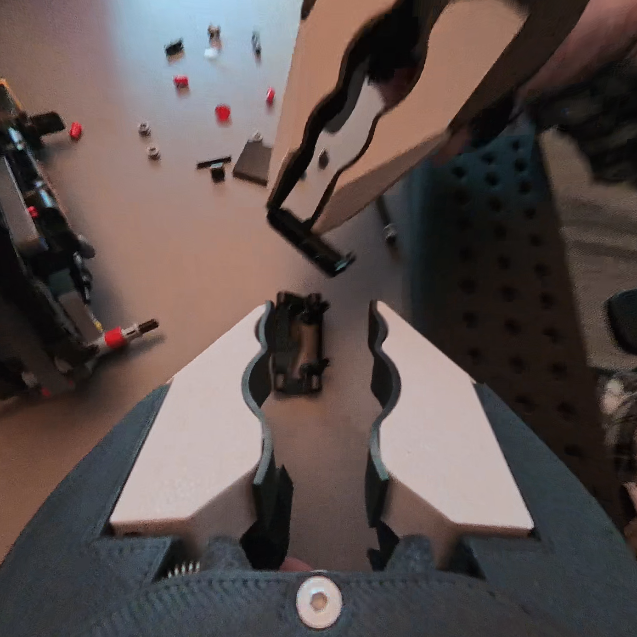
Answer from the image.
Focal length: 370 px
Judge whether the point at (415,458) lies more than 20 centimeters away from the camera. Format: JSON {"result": false}
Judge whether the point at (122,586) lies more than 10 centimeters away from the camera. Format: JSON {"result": false}
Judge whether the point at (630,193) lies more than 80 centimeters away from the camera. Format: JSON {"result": true}
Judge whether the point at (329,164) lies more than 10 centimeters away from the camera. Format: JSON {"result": true}
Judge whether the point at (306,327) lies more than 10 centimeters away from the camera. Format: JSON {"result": true}
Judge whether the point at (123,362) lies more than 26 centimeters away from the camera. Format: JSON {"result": false}
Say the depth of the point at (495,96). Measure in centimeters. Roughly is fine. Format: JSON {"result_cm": 14}
